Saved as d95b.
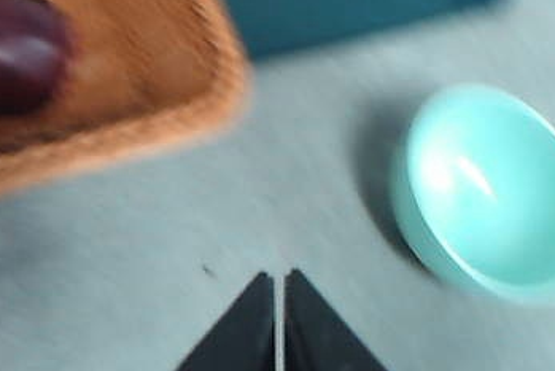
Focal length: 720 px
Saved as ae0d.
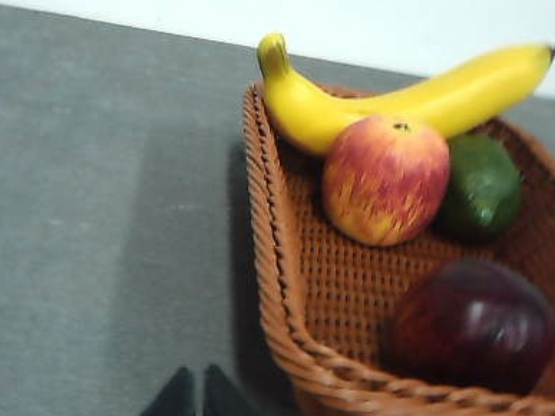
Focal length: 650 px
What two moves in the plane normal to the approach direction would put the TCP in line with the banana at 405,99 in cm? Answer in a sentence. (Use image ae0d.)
To center the banana at 405,99 on the tool axis, the gripper moves 13.0 cm to the right and 0.2 cm up.
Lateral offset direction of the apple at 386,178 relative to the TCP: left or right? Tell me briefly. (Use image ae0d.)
The apple at 386,178 is positioned to the gripper's right.
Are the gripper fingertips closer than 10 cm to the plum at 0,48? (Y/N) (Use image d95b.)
N
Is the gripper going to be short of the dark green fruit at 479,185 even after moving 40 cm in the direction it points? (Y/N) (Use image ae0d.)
N
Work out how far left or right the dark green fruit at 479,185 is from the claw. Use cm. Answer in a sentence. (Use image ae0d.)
In the left-right direction, the dark green fruit at 479,185 is displaced from the claw by 16.0 cm to the right.
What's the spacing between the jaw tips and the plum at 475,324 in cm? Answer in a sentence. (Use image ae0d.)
The Euclidean distance from the gripper fingertips to the plum at 475,324 is 16.8 cm.
